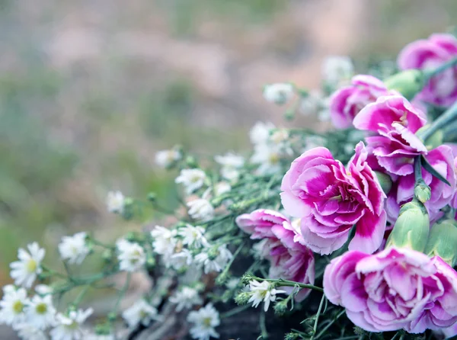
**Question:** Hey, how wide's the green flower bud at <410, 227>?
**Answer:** about 1.3 cm

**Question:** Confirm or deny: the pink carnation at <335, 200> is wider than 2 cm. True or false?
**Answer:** true

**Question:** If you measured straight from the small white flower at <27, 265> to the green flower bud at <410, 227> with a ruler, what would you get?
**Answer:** about 19.9 cm

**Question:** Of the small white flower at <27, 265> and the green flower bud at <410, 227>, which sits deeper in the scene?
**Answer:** the small white flower

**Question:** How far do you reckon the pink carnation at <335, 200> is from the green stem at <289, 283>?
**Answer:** about 4.0 cm

